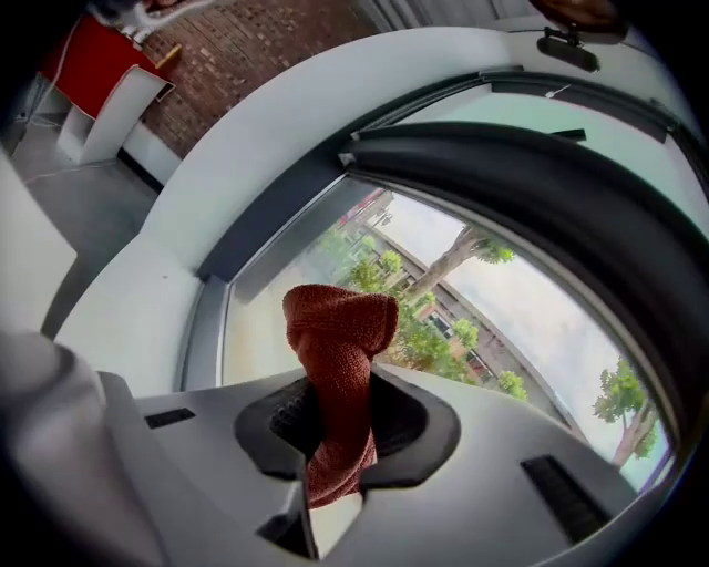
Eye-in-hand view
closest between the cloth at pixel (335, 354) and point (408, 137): cloth at pixel (335, 354)
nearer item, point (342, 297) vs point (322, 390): point (322, 390)
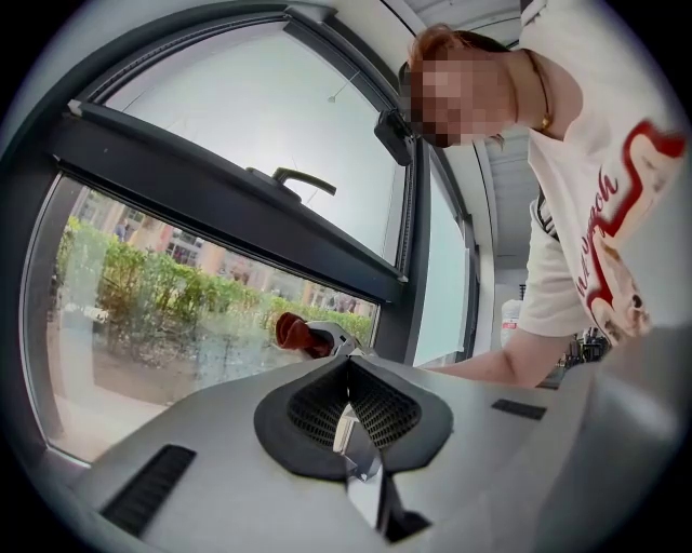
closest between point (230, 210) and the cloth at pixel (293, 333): point (230, 210)
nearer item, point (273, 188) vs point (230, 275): point (273, 188)
